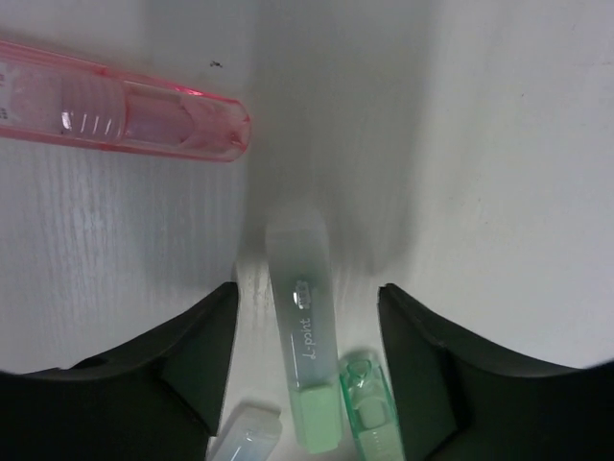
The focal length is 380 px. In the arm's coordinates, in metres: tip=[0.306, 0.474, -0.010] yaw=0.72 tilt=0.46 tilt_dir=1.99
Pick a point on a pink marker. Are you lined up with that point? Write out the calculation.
Pink marker: pixel (59, 100)
Spot straight below the gripper: (306, 286)
Offset right in the image ≈ -0.073 m
Offset up in the image ≈ 0.072 m
Image right, in the arm's axes = (cos(yaw), sin(yaw)) = (cos(0.72), sin(0.72)) = (0.752, 0.659)
Image up, in the arm's axes = (-sin(yaw), cos(yaw)) = (-0.659, 0.752)
Move = offset right × image right + offset up × image up = -0.073 × (0.752, 0.659) + 0.072 × (-0.659, 0.752) = (-0.102, 0.006) m
Goal = tip + move = (0.306, 0.474) + (-0.102, 0.006) = (0.204, 0.480) m
Length of the move = √((-0.102)² + 0.006²) = 0.102 m
Lined up (within 0.02 m)? 0.102 ≥ 0.02, so no
